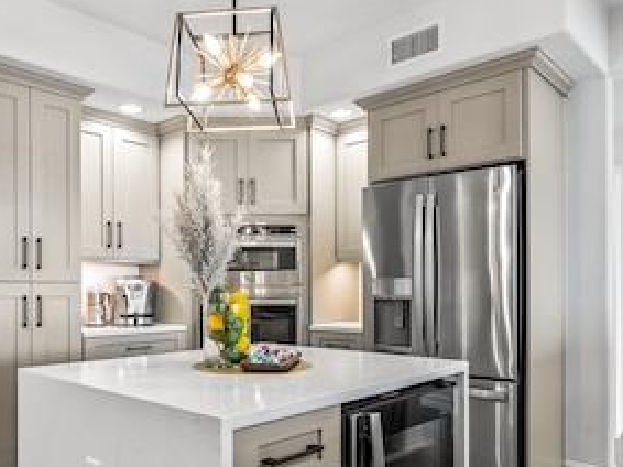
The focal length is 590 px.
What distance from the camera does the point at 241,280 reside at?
417 centimetres

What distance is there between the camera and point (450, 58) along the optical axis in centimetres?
340

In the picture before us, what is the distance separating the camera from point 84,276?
14.2 ft

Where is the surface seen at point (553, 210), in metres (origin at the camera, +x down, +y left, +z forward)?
(-0.10, -1.36, 3.48)

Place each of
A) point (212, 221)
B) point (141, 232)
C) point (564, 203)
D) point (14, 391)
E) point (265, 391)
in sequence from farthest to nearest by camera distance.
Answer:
point (141, 232) > point (564, 203) > point (14, 391) > point (212, 221) > point (265, 391)

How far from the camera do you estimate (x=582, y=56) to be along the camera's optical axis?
331 cm

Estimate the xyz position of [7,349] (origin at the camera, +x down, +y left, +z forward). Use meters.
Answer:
(0.64, 1.68, 3.06)

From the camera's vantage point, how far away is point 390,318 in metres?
3.52

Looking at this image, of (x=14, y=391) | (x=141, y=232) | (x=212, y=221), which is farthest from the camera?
(x=141, y=232)

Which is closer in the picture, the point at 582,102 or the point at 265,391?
the point at 265,391

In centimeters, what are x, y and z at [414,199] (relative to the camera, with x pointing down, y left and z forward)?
(-17, -58, 346)

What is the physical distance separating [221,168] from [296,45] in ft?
3.18

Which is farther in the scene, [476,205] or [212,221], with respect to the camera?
[476,205]

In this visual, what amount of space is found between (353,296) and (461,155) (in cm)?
153

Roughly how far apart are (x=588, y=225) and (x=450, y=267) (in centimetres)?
88

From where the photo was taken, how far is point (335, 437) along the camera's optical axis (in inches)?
56.4

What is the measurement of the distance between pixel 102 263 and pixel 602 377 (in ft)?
11.2

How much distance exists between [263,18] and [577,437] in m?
3.08

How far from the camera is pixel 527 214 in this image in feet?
10.4

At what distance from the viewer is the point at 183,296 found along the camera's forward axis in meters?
4.21

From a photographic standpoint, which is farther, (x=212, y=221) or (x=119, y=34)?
(x=119, y=34)

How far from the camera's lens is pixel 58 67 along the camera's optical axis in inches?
132

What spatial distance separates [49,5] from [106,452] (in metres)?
2.85
